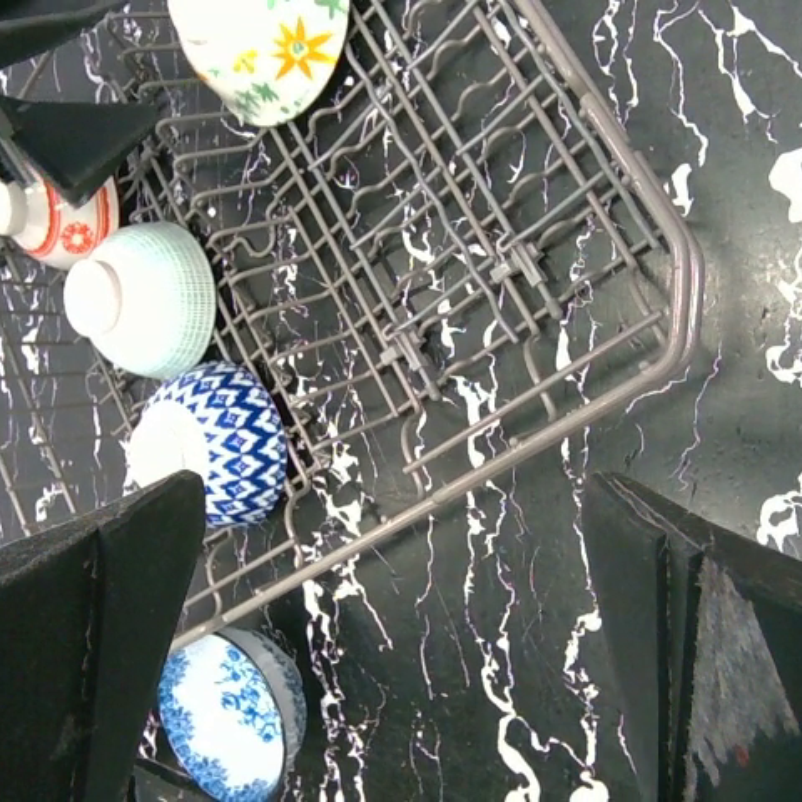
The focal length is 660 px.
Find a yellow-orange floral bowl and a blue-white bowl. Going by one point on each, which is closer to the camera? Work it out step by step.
Yellow-orange floral bowl: at (266, 54), depth ~ 35.8 cm
Blue-white bowl: at (211, 421), depth ~ 40.3 cm
Compare the depths: 35.8 < 40.3
Closer: yellow-orange floral bowl
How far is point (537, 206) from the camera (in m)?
0.338
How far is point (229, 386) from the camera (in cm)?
41.8
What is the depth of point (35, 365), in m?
0.585
